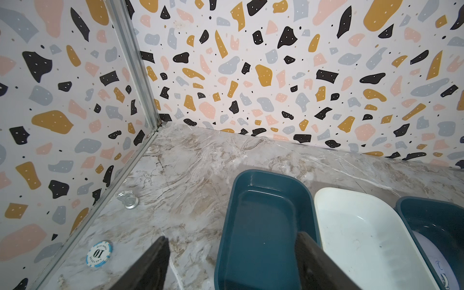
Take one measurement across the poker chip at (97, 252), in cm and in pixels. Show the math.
Physical span ≈ 4.0 cm
Opposite edges: (92, 246), (105, 262)
Span in the image = √((105 - 92)² + (262 - 246)²) = 21 px
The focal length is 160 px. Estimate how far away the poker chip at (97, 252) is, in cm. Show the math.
Depth = focal length · physical span / span in the image = 160 · 4.0 / 21 = 30.5 cm
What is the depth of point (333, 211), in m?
0.372
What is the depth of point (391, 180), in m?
0.451
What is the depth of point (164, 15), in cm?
39.2
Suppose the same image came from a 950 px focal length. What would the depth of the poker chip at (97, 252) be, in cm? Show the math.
Depth = focal length · physical span / span in the image = 950 · 4.0 / 21 = 181.0 cm
